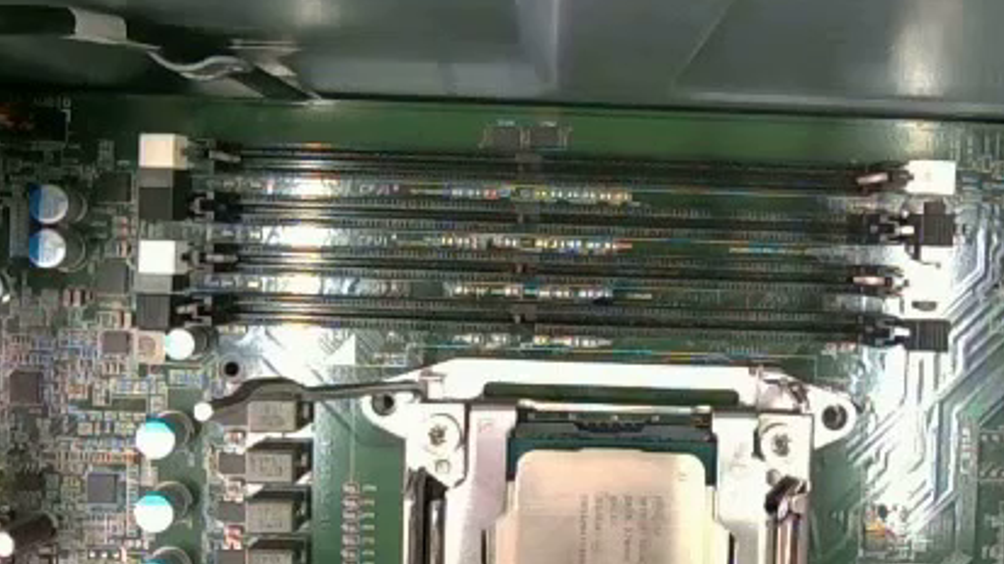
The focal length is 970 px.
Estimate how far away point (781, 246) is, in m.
0.20
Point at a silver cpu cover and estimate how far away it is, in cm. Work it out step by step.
Location: (696, 519)
Edge pixels: (404, 535), (808, 542)
Size in pixels = sqrt((808 - 404)^2 + (542 - 535)^2) = 404 px
Physical size ≈ 8.3 cm
Depth = focal length * physical size / size in pixels = 970 * 8.3 / 404 = 19.9 cm
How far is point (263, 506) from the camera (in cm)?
19.4
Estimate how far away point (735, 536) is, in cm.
19.6
